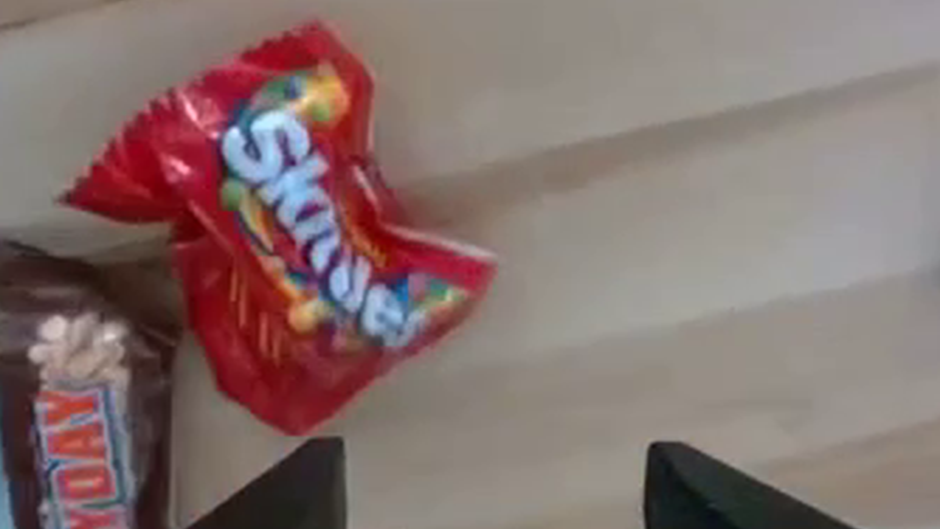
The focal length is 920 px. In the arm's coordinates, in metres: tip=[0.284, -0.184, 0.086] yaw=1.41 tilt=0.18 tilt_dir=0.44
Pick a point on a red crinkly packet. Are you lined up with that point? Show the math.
Red crinkly packet: at (325, 288)
Spot straight below the gripper: (422, 208)
Gap right in the image ≈ -0.020 m
Gap up in the image ≈ -0.007 m
Image right, in the arm's axes = (cos(yaw), sin(yaw)) = (cos(1.41), sin(1.41)) = (0.160, 0.987)
Image up, in the arm's axes = (-sin(yaw), cos(yaw)) = (-0.987, 0.160)
Move = gap right · image right + gap up · image up = -0.020 · (0.160, 0.987) + (-0.007) · (-0.987, 0.160) = (0.004, -0.021) m
Goal = tip + move = (0.284, -0.184) + (0.004, -0.021) = (0.288, -0.205) m
Length of the move = √(0.004² + (-0.021)²) = 0.021 m
Lined up (within 0.02 m)? 0.021 ≥ 0.02, so no
